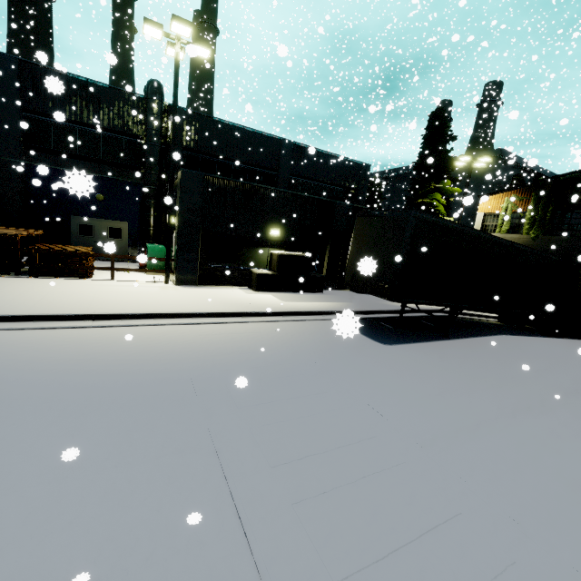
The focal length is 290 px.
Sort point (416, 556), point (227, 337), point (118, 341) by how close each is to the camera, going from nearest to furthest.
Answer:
point (416, 556)
point (118, 341)
point (227, 337)

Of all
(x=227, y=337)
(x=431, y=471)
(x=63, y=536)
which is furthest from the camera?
(x=227, y=337)

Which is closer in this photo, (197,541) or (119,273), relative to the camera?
(197,541)

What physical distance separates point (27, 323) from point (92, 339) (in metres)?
1.91

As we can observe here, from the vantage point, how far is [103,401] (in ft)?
15.5

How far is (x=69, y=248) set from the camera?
485 inches

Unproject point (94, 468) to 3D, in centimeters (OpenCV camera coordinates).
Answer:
(-234, 214, 348)

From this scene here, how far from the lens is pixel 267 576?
2590 millimetres

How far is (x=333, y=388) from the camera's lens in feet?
19.9

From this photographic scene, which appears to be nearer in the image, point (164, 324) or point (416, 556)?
point (416, 556)

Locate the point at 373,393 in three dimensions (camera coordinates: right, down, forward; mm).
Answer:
(1742, 2161, 6094)

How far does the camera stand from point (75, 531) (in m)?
2.77

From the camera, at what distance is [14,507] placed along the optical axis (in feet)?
9.61

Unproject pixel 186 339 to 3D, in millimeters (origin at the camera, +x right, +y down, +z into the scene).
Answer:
(-2781, 1300, 7773)

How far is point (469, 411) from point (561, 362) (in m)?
6.74

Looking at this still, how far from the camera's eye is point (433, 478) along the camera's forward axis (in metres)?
3.96

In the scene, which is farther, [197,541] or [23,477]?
[23,477]

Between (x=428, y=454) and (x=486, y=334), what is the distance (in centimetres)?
997

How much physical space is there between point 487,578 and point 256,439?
114 inches

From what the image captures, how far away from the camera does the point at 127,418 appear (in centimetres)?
442

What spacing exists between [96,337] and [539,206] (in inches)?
954

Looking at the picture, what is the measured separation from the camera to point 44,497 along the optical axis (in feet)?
10.0

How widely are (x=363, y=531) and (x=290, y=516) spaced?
31.1 inches
